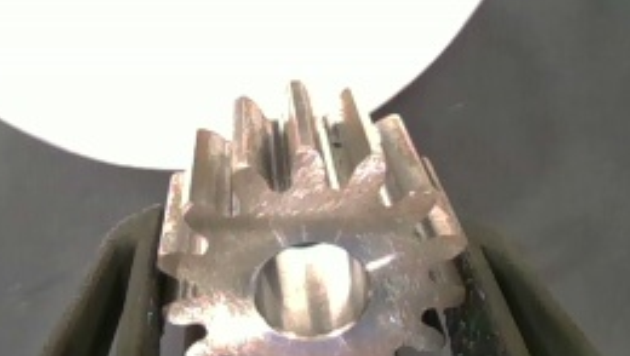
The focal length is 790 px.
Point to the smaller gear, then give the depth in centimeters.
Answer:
[304, 272], 11.3 centimeters

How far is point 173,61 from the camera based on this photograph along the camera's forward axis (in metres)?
0.168

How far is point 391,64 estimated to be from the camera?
17.8cm

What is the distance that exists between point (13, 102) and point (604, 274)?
158 millimetres

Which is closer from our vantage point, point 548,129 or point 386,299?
point 386,299

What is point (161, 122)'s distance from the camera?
0.172 metres

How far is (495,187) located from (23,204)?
116mm

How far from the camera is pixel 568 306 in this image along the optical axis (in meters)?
0.221

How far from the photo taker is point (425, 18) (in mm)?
176

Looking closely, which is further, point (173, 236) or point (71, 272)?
point (71, 272)

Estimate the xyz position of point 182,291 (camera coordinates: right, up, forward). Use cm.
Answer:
(-1.9, -1.6, 10.8)

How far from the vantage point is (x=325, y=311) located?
11.3 cm

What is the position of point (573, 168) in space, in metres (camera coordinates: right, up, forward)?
(0.064, 0.002, 0.205)

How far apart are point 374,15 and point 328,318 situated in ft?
0.271

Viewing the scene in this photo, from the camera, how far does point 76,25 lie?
0.533ft

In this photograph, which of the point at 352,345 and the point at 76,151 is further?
the point at 76,151

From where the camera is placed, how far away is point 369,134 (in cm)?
10.7

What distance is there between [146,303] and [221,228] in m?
0.014
